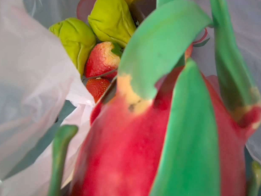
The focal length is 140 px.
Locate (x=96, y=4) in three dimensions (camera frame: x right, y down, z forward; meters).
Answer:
(-0.047, -0.127, 0.218)

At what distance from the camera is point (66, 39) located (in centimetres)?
22.2

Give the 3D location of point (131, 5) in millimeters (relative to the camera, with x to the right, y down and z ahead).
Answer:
(3, -132, 222)

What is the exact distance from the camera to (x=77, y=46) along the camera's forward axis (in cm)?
22.1

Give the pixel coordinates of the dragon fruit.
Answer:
[141,153]

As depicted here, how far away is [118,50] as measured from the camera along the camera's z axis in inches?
9.08

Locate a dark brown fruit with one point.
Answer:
(142, 4)

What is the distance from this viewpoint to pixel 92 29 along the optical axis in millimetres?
233

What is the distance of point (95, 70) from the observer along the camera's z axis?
226 millimetres

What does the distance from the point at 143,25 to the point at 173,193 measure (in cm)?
7.4

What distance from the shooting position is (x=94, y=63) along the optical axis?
0.741 ft

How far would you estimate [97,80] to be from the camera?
8.81 inches

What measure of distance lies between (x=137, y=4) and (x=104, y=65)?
0.096 m

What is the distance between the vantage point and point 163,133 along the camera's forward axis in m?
0.061

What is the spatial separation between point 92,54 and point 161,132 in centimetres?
19.6
